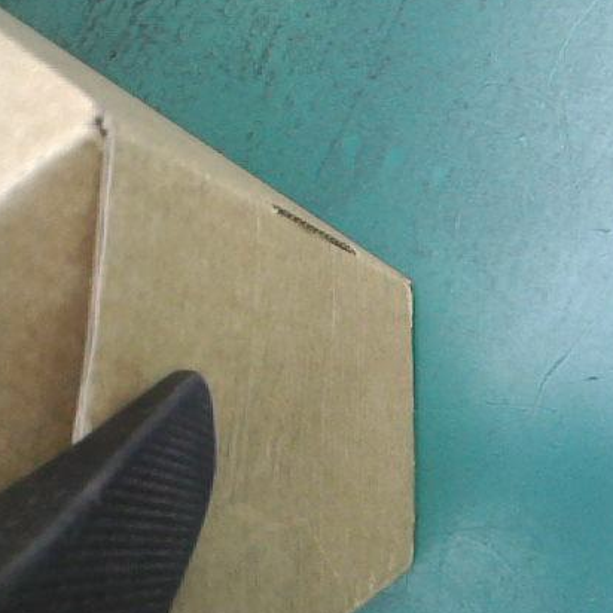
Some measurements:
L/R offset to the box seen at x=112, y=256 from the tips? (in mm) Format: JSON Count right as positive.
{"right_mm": -48}

